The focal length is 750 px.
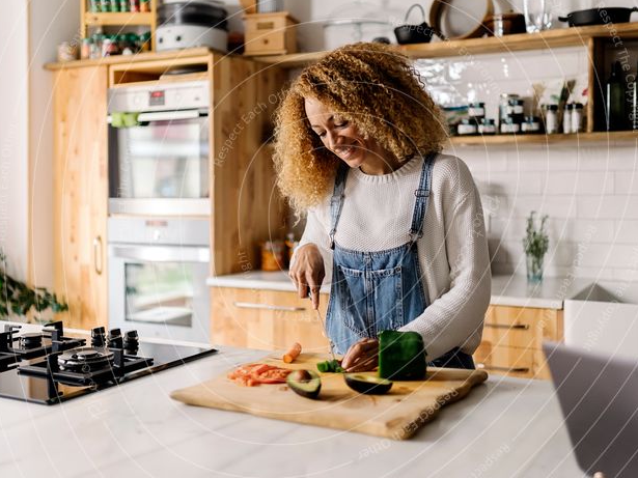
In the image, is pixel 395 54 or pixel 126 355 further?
pixel 395 54

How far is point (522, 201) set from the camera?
10.5ft

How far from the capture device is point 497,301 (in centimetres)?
266

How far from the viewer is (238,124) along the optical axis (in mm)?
3457

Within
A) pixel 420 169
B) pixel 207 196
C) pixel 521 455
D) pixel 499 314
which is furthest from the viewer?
pixel 207 196

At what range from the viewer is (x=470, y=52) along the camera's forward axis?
3153mm

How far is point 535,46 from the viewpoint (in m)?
3.03

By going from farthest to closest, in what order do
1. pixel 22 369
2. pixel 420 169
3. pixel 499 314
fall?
pixel 499 314 > pixel 420 169 > pixel 22 369

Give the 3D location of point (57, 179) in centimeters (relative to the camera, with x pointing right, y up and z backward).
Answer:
(-134, 30, -386)

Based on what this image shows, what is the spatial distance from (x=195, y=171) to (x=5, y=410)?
2284 mm

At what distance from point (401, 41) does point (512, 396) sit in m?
2.20

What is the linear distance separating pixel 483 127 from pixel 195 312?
4.98 ft

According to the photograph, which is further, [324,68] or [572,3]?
[572,3]

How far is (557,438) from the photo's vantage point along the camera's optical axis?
1.06 m

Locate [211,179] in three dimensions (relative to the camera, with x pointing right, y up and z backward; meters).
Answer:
(-0.48, 0.26, -3.34)

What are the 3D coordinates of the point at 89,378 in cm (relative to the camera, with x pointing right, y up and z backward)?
(-42, -25, -136)

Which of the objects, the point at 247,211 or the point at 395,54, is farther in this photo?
the point at 247,211

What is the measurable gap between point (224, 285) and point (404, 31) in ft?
4.41

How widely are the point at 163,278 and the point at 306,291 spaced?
78.4 inches

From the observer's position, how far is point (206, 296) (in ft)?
11.0

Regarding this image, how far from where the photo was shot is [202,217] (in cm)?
339

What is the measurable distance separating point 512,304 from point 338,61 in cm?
125

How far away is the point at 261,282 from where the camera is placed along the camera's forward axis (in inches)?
125
